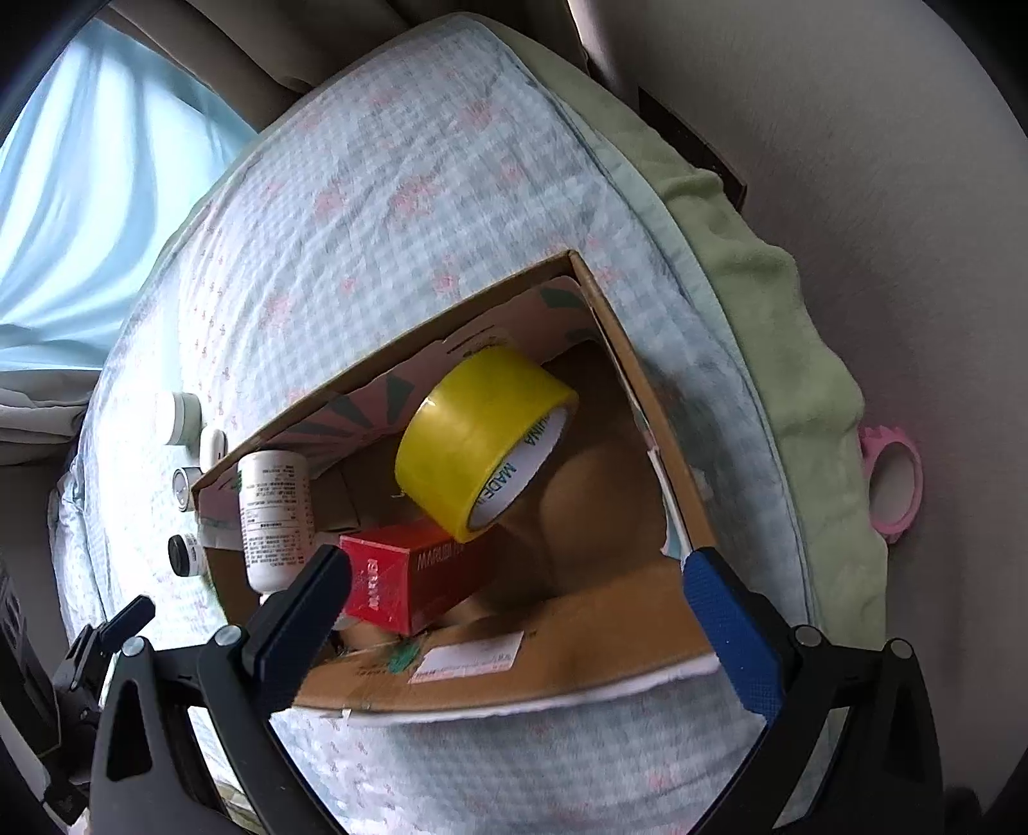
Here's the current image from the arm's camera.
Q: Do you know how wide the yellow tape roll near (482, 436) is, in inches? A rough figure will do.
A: Roughly 3 in
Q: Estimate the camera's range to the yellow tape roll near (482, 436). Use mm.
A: Roughly 157 mm
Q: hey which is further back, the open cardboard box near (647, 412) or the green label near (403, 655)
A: The green label
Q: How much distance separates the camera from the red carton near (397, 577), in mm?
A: Roughly 158 mm
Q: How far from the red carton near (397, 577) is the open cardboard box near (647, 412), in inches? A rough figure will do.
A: Roughly 5 in
